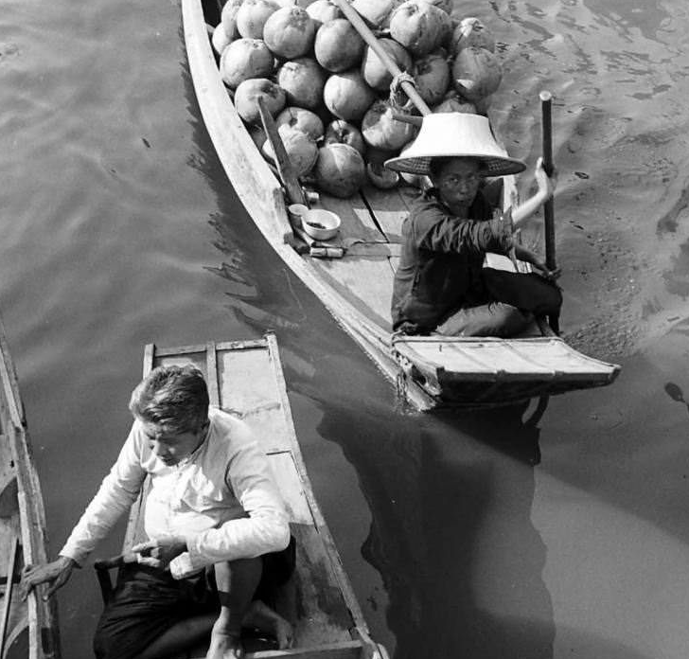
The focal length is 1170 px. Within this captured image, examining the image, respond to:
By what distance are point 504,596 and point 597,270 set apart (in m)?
2.32

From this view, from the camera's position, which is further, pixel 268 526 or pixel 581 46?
pixel 581 46

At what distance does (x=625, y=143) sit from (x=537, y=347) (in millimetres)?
3131

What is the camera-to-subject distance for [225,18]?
7242 mm

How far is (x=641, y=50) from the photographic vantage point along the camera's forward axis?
8826 millimetres

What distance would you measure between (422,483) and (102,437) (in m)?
1.63

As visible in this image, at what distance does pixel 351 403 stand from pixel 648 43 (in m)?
4.43

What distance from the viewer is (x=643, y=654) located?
505 centimetres

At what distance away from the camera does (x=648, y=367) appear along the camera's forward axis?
6.34 m

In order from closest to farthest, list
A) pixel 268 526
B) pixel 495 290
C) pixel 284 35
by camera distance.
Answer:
1. pixel 268 526
2. pixel 495 290
3. pixel 284 35

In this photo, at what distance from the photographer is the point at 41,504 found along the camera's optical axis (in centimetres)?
464

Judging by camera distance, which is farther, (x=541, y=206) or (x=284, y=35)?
(x=284, y=35)

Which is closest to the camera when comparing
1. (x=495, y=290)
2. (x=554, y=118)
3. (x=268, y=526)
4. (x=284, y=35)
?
(x=268, y=526)

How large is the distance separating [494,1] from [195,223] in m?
3.49

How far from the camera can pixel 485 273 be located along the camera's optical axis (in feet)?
17.9

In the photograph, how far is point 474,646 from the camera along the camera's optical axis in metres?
5.16

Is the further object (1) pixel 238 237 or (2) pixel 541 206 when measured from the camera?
(1) pixel 238 237

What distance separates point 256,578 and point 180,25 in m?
6.02

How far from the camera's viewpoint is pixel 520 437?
596 centimetres

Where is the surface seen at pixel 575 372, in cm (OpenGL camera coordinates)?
(96, -18, -483)

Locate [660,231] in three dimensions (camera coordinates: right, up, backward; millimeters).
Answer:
(1975, 609, -7162)

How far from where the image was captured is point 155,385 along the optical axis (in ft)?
12.4

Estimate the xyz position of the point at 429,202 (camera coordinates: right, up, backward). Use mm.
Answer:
(383, 575, -5243)
